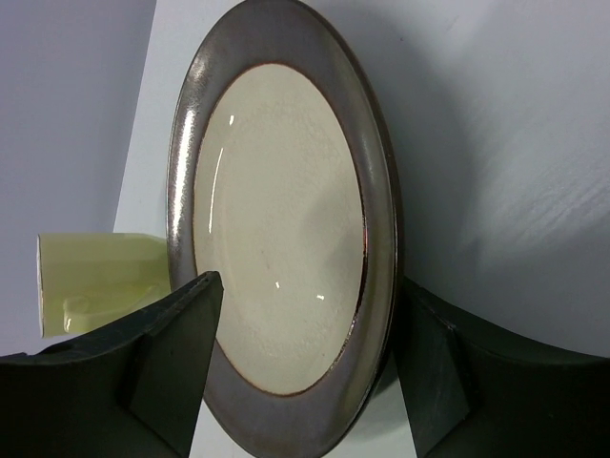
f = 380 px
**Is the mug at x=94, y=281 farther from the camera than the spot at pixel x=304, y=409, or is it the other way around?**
mug at x=94, y=281

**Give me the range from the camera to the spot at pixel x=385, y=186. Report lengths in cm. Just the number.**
11.4

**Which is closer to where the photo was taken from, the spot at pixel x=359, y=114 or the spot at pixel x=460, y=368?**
spot at pixel x=460, y=368

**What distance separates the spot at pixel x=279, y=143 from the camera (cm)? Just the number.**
19.9

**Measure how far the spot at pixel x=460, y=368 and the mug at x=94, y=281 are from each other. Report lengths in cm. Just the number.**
28.2

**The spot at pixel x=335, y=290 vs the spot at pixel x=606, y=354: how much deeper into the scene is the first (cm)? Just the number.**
7.0

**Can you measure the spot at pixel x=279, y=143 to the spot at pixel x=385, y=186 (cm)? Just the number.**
9.8

